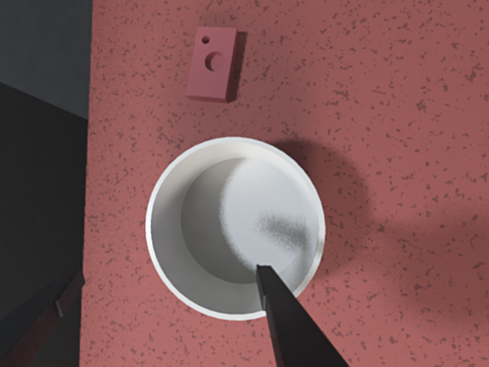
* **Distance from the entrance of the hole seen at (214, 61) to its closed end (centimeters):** 0.6 centimetres
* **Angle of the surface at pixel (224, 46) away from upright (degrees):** 90 deg
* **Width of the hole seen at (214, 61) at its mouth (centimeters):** 1.8 centimetres
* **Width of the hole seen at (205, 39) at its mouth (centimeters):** 0.8 centimetres
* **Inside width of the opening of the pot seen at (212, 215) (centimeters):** 11.1 centimetres
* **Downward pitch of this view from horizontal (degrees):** 83 deg
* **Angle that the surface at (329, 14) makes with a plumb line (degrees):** 90 deg
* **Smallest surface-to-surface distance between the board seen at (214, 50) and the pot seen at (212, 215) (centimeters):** 4.8 centimetres
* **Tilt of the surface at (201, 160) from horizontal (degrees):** 89 deg
